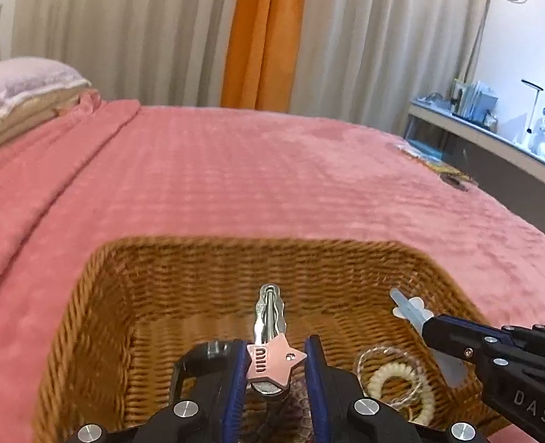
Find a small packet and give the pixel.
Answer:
(439, 162)

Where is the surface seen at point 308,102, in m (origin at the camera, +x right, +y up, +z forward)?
(0.219, 0.753, 1.910)

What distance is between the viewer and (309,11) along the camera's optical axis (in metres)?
1.651

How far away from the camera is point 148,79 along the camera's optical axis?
1605 millimetres

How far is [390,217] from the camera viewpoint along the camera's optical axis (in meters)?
0.480

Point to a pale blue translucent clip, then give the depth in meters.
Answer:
[407,308], 0.182 meters

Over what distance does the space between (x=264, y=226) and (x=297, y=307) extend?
151 millimetres

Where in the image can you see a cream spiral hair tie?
(402,387)

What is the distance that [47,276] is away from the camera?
0.250 m

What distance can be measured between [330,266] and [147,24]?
182.2 centimetres

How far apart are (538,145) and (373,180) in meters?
1.643

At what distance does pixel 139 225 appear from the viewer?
357mm

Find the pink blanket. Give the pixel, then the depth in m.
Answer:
[226,174], 0.543 m

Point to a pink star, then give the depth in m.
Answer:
[276, 358], 0.122 m

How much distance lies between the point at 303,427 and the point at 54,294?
0.239m

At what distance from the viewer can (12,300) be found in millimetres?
213

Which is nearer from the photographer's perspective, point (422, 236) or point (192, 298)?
point (192, 298)

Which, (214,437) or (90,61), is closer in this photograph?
(214,437)

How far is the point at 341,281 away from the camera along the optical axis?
0.873ft

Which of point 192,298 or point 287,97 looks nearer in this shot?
point 192,298

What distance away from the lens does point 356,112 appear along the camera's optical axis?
1989 mm

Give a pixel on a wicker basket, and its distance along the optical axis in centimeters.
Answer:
[153, 283], 23.2 centimeters

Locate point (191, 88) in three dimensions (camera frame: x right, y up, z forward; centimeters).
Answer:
(-46.0, 77.6, 168.5)
